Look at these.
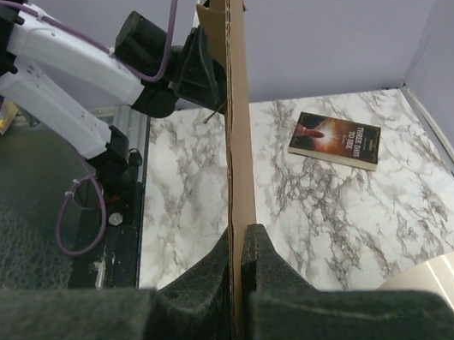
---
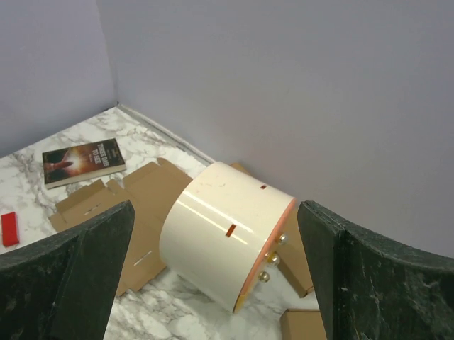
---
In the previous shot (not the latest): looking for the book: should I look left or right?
right
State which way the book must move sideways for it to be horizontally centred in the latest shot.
right
